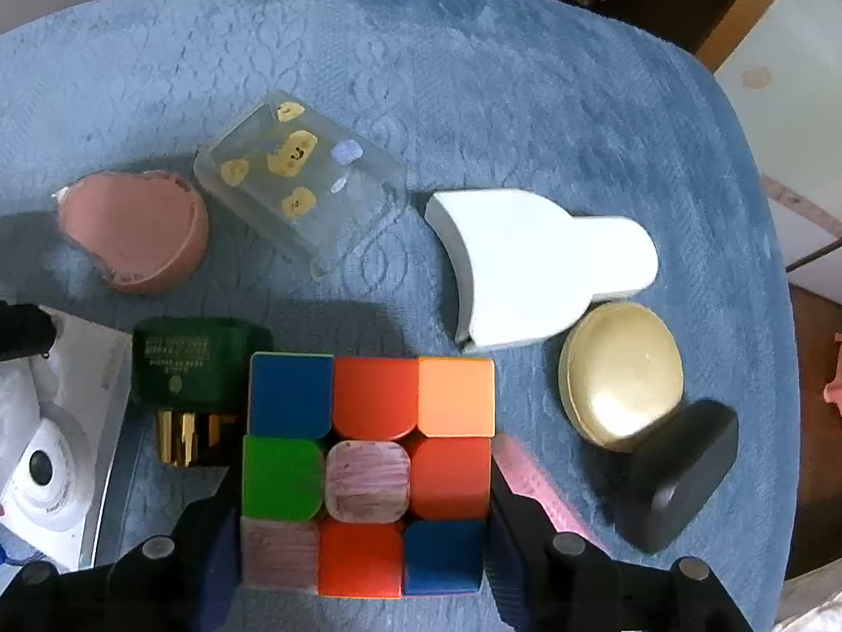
(1) Which is the closer of the two, the cream round case or the scrambled colour cube? Reply in plain English.
Solution: The scrambled colour cube is closer.
(2) In the real world, how wide is the scrambled colour cube? (Unit: cm) Reply in plain English.
Solution: Best guess: 5.4cm.
(3) Which is further into the scene, the pink pouch or the white packet? Reply in plain English.
Solution: Probably the pink pouch.
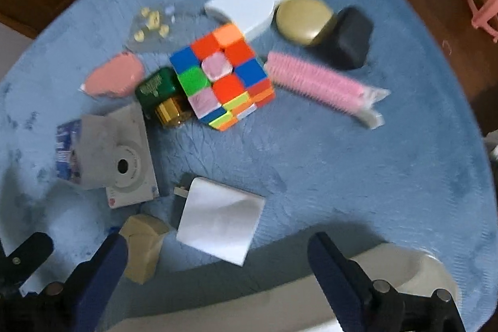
(4) In the real world, how wide is the white square block? (Unit: cm) Reply in plain English.
Solution: Best guess: 5.5cm.
